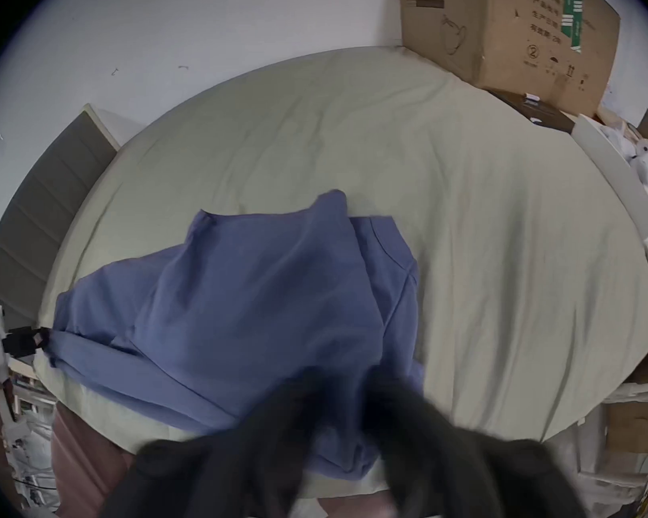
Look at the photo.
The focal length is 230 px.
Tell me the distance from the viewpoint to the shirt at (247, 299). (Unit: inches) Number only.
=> 7.9
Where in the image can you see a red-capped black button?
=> no red-capped black button in this image
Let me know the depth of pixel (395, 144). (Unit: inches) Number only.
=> 9.8
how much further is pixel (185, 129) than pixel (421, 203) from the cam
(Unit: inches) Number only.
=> 11.0
